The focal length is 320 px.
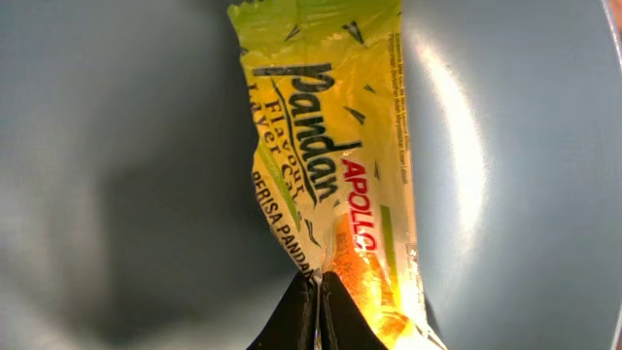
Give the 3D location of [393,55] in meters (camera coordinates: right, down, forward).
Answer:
(0.023, -0.035, 0.093)

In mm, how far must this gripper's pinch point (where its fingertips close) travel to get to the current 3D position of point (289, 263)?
14

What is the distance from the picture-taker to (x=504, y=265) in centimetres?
11.9

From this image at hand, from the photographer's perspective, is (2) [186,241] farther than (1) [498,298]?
No

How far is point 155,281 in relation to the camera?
0.091 meters

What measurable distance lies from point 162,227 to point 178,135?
0.087ft

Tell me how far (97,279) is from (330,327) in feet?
0.219

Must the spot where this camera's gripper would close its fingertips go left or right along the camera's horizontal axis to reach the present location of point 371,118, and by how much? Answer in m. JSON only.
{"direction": "right", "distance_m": 0.018}

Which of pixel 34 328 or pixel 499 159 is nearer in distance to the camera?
pixel 34 328

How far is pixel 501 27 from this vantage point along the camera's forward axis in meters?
0.096

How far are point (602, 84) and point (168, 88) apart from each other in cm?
12.5

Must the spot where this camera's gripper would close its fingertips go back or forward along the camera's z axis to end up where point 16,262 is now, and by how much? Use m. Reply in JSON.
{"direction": "back", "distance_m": 0.017}

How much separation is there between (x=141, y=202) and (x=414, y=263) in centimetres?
8.4

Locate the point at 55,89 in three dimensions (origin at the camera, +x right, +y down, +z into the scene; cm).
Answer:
(-6.2, -2.1, 7.5)

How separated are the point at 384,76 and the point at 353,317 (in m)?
0.066

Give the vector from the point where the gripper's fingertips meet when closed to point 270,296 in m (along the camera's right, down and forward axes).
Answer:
(-0.013, 0.006, 0.009)

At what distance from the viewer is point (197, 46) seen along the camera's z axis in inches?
3.49

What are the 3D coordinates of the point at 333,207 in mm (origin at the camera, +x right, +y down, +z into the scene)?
(6, 9, 94)

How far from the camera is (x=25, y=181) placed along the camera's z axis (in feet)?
0.252

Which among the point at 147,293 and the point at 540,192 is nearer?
the point at 147,293

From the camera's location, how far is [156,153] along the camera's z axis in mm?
88

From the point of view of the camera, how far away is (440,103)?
11.1cm

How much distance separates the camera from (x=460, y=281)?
123 millimetres

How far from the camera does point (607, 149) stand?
3.82 inches
